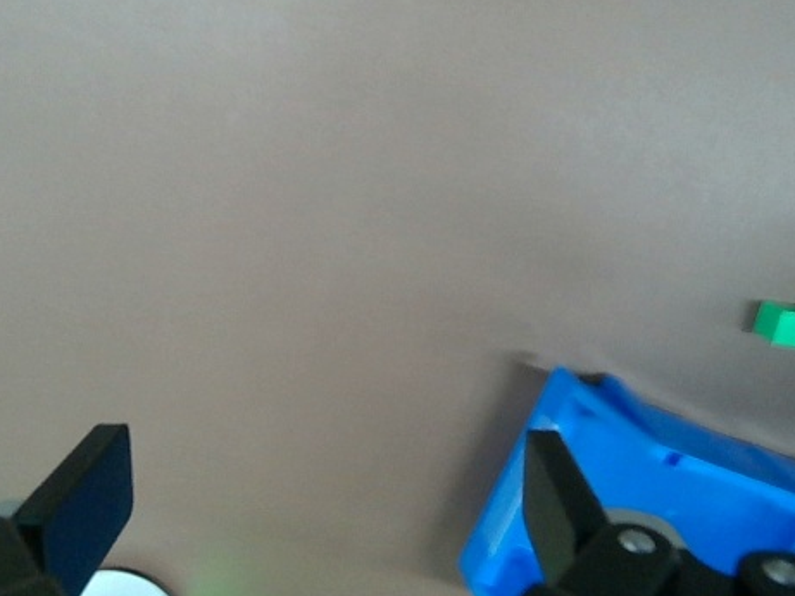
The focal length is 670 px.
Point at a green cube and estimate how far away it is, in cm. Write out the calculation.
Location: (785, 324)
Edges: (779, 346), (789, 304)
Size in pixels = √((789 - 779)² + (346 - 304)²) = 43 px
True size ≈ 4.3 cm
Depth = focal length · true size / size in pixels = 670 · 4.3 / 43 = 67.0 cm
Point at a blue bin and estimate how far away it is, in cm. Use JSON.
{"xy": [735, 512], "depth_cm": 71.5}
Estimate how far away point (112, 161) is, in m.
0.64
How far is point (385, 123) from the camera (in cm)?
64.0
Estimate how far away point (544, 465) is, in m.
0.13
